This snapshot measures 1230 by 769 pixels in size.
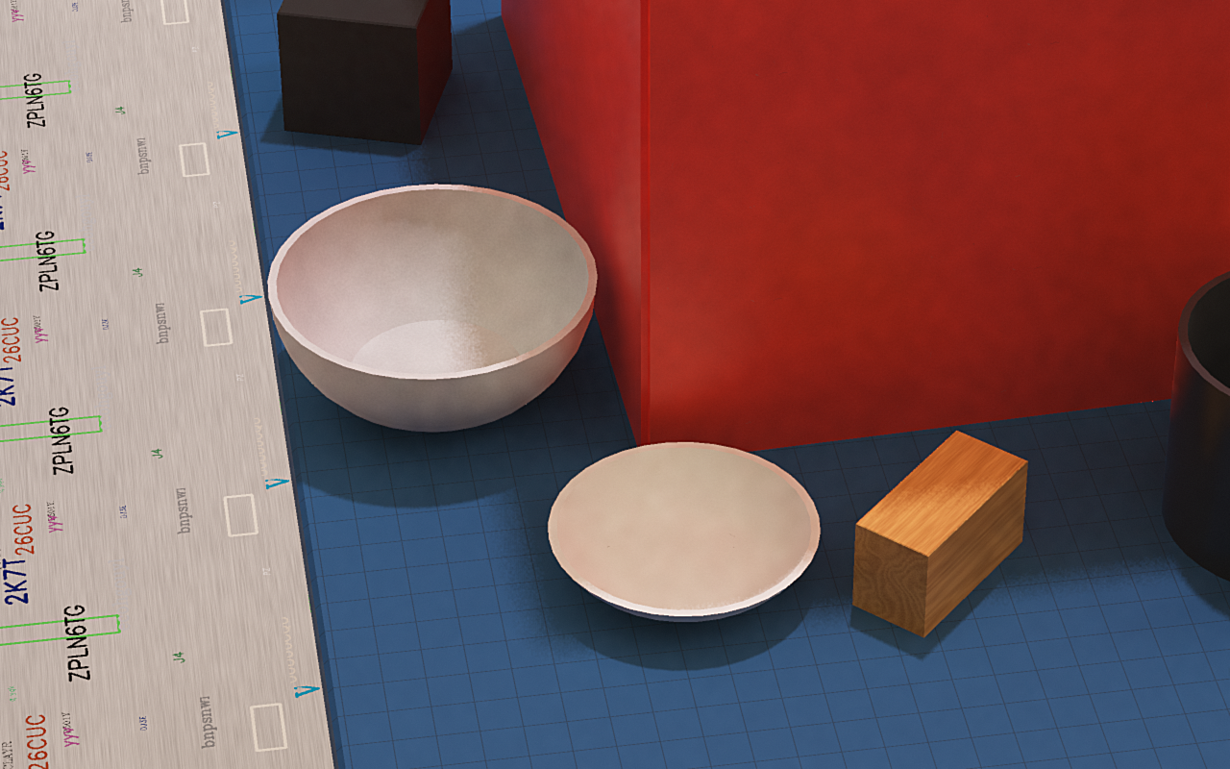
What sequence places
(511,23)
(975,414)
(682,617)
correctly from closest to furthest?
(682,617) < (975,414) < (511,23)

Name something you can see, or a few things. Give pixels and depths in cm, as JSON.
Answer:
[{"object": "block", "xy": [939, 533], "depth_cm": 134.4}]

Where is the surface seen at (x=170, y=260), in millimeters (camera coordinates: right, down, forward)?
(-301, -84, 2777)

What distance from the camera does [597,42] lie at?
141.8cm

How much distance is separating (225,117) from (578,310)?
149.3 centimetres

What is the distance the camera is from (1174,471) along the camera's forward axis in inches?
54.47

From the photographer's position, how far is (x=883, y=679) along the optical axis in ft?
4.401

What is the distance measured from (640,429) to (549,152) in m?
0.181

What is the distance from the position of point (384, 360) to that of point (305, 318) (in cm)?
3.3

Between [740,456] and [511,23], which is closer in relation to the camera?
[740,456]

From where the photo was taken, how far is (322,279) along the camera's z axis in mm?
1473

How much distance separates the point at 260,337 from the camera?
270.8cm

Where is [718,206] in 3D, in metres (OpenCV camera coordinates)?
(0.034, -0.059, 1.369)

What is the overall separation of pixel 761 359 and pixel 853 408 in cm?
4.2

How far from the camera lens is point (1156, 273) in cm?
142.2

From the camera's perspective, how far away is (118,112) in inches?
114.93

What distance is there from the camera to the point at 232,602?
2.497 meters

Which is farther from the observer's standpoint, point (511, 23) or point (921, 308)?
point (511, 23)
